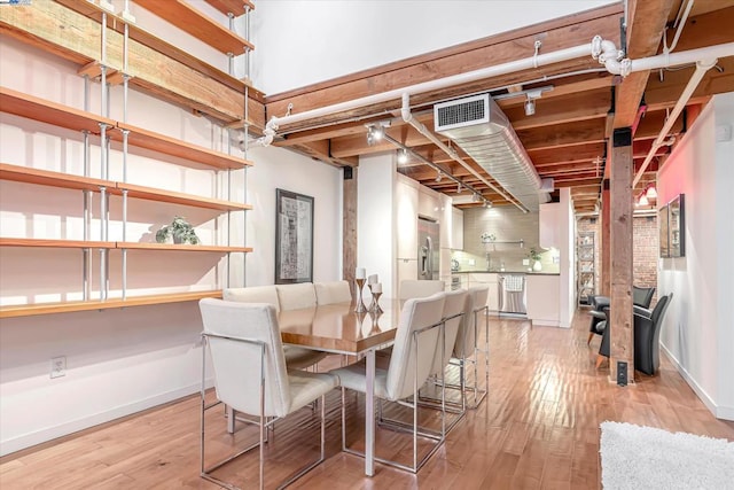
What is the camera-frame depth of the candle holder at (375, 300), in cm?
301.2
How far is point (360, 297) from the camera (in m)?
3.05
